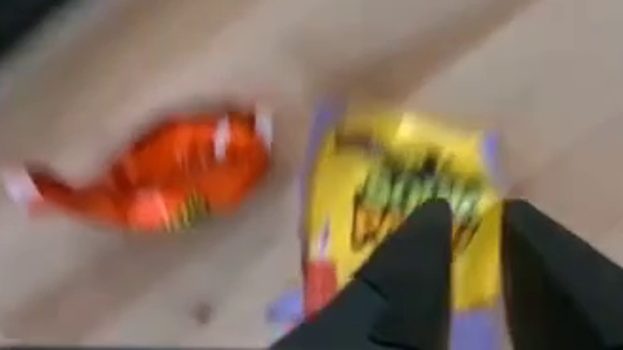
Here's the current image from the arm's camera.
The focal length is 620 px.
More than 10 cm between the camera and the point at (165, 210)? (yes/no)

yes

Say which is more distant from the camera: the point at (283, 21) or the point at (16, 335). Answer in a sentence.

Of the point at (283, 21) and the point at (16, 335), the one with the larger depth is the point at (16, 335).

depth of the point at (10, 332)
Use cm. Round it. Answer in a sentence.

From where the picture was taken, the point at (10, 332) is about 24 cm away.

What's the z-distance of the point at (379, 27) from the camera? Use cm. Round it. Answer in a sentence.

The camera sees the point at (379, 27) at a depth of 20 cm.

